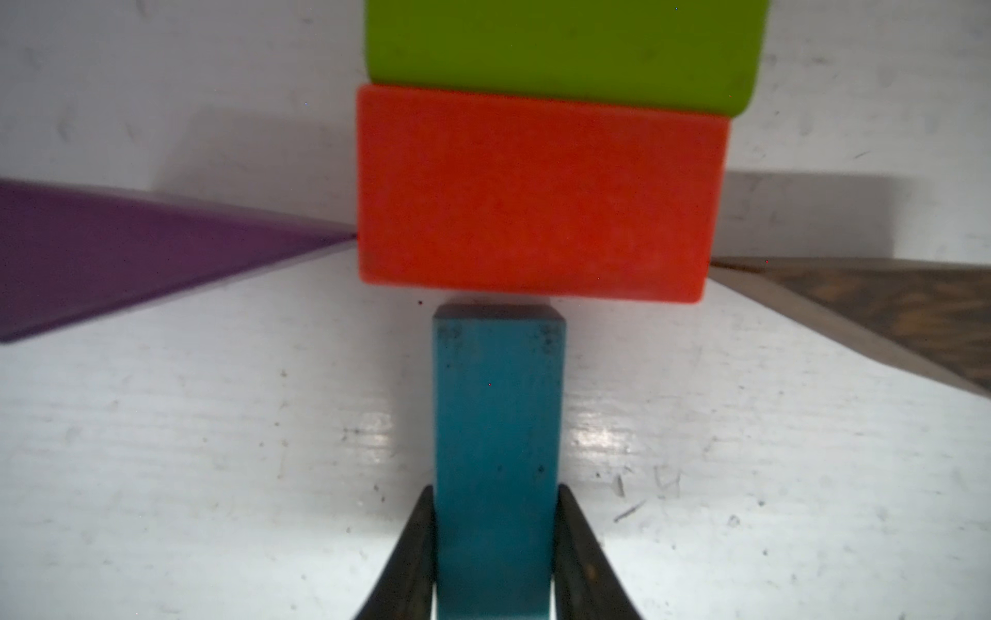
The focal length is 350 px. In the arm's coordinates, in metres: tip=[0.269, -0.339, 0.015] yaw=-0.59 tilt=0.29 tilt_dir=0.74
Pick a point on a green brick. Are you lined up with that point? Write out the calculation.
Green brick: at (564, 47)
Going straight down, the gripper lands at: (493, 500)
Offset right in the image ≈ 0.009 m
Offset up in the image ≈ 0.093 m
Image right, in the arm's axes = (cos(yaw), sin(yaw)) = (cos(-0.59), sin(-0.59)) = (0.831, -0.556)
Image up, in the arm's axes = (-sin(yaw), cos(yaw)) = (0.556, 0.831)
Move = offset right * image right + offset up * image up = 0.009 * (0.831, -0.556) + 0.093 * (0.556, 0.831) = (0.059, 0.072) m
New position = tip + move = (0.269, -0.339) + (0.059, 0.072) = (0.328, -0.267) m
Distance to move = sqrt(0.059^2 + 0.072^2) = 0.093 m
Lined up (within 0.02 m)? 0.093 >= 0.02, so no
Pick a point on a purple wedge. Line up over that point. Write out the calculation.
Purple wedge: at (133, 252)
Going straight down, the gripper lands at: (493, 500)
Offset right in the image ≈ -0.059 m
Offset up in the image ≈ 0.065 m
Image right, in the arm's axes = (cos(yaw), sin(yaw)) = (cos(-0.59), sin(-0.59)) = (0.831, -0.556)
Image up, in the arm's axes = (-sin(yaw), cos(yaw)) = (0.556, 0.831)
Move = offset right * image right + offset up * image up = -0.059 * (0.831, -0.556) + 0.065 * (0.556, 0.831) = (-0.013, 0.087) m
New position = tip + move = (0.269, -0.339) + (-0.013, 0.087) = (0.256, -0.252) m
Distance to move = sqrt((-0.013)^2 + 0.087^2) = 0.088 m
Already lined up (within 0.02 m)? 0.088 >= 0.02, so no
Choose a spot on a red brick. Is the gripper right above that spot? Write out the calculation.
Red brick: at (537, 192)
Going straight down, the gripper lands at: (493, 500)
Offset right in the image ≈ 0.005 m
Offset up in the image ≈ 0.073 m
Image right, in the arm's axes = (cos(yaw), sin(yaw)) = (cos(-0.59), sin(-0.59)) = (0.831, -0.556)
Image up, in the arm's axes = (-sin(yaw), cos(yaw)) = (0.556, 0.831)
Move = offset right * image right + offset up * image up = 0.005 * (0.831, -0.556) + 0.073 * (0.556, 0.831) = (0.045, 0.058) m
New position = tip + move = (0.269, -0.339) + (0.045, 0.058) = (0.314, -0.281) m
Distance to move = sqrt(0.045^2 + 0.058^2) = 0.073 m
Lined up (within 0.02 m)? 0.073 >= 0.02, so no
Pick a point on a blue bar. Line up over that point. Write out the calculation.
Blue bar: at (497, 407)
Going straight down, the gripper lands at: (493, 500)
Offset right in the image ≈ 0.000 m
Offset up in the image ≈ 0.032 m
Image right, in the arm's axes = (cos(yaw), sin(yaw)) = (cos(-0.59), sin(-0.59)) = (0.831, -0.556)
Image up, in the arm's axes = (-sin(yaw), cos(yaw)) = (0.556, 0.831)
Move = offset right * image right + offset up * image up = 0.000 * (0.831, -0.556) + 0.032 * (0.556, 0.831) = (0.018, 0.027) m
New position = tip + move = (0.269, -0.339) + (0.018, 0.027) = (0.287, -0.312) m
Distance to move = sqrt(0.018^2 + 0.027^2) = 0.032 m
Already lined up (within 0.02 m)? 0.032 >= 0.02, so no
